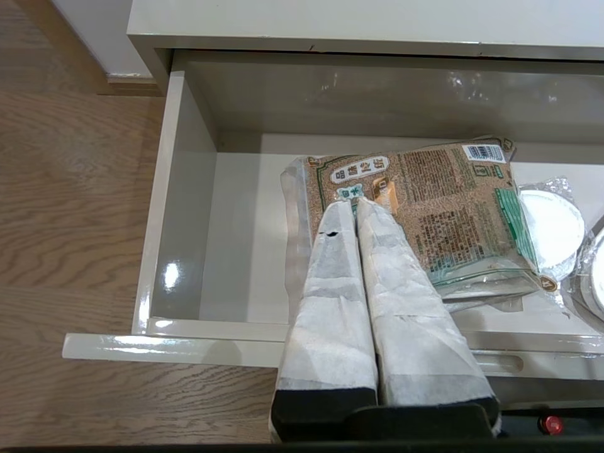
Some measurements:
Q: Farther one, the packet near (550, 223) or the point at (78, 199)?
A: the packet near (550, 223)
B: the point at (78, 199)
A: B
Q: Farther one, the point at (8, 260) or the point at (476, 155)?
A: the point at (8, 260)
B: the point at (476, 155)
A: A
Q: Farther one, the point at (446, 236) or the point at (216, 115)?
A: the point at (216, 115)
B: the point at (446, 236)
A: A
